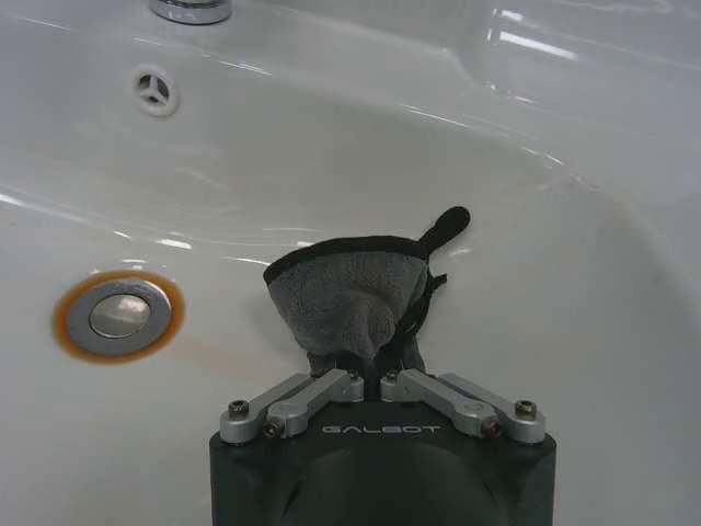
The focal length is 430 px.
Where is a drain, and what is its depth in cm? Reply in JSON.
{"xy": [118, 315], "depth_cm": 25.8}
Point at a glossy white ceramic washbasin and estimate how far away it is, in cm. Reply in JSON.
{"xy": [526, 133], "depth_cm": 24.8}
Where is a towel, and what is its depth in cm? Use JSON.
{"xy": [345, 295], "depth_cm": 20.7}
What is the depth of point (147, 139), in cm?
26.2
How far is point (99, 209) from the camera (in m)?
0.28
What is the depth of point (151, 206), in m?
0.28
